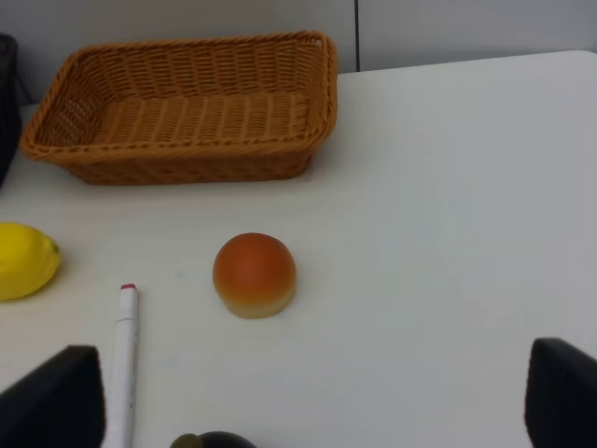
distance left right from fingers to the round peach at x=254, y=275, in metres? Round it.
0.03 metres left

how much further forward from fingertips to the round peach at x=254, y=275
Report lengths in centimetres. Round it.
26 centimetres

